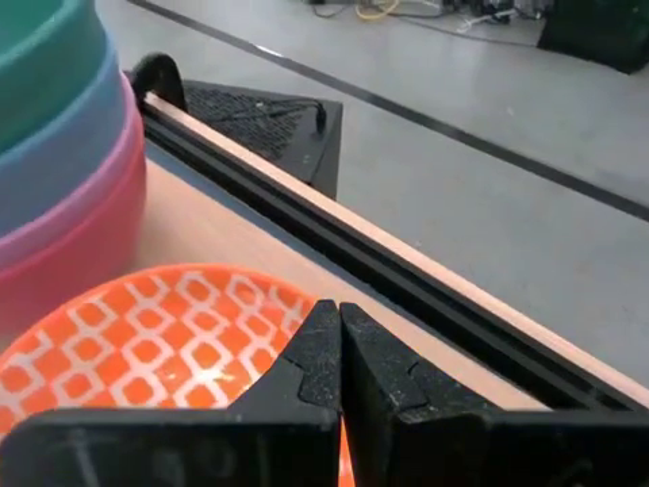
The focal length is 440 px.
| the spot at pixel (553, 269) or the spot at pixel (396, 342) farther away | The spot at pixel (553, 269). |
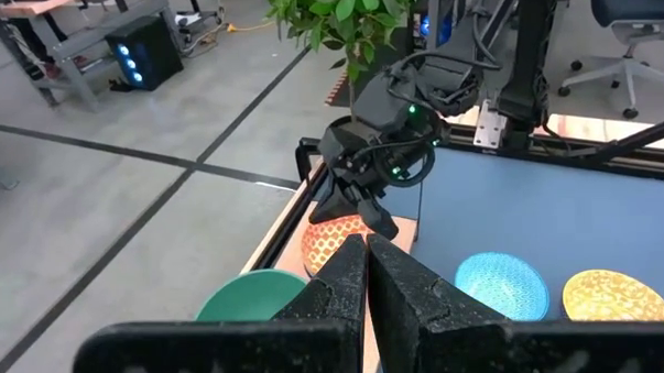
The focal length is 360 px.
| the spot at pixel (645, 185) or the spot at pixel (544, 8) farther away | The spot at pixel (645, 185). |
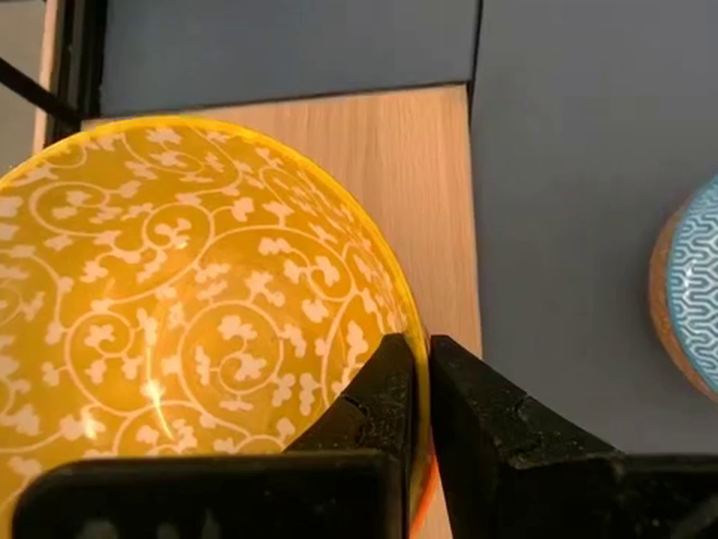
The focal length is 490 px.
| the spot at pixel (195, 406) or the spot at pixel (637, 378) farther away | The spot at pixel (637, 378). |
